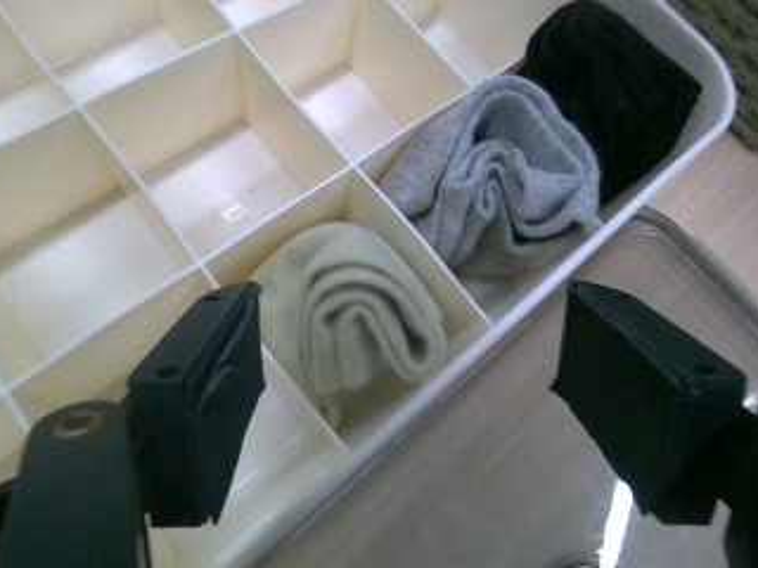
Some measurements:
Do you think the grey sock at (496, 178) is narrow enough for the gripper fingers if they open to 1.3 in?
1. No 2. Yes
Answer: 1
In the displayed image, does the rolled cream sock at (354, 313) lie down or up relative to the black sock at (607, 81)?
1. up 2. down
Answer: 2
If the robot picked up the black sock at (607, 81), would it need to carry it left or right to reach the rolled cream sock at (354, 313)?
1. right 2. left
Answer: 2
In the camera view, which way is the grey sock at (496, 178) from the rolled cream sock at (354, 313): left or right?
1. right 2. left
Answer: 1
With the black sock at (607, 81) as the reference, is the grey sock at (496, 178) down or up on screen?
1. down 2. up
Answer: 1
